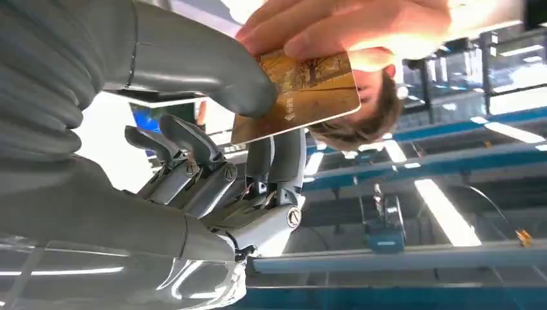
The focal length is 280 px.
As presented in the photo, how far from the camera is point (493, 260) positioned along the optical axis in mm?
1774

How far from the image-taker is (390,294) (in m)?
1.798

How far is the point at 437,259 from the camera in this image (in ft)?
6.306

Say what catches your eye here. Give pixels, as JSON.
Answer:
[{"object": "gold card", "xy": [303, 97]}]

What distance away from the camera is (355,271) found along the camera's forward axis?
221.9cm

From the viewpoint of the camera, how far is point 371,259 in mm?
2123

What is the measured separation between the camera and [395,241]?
189.1 centimetres
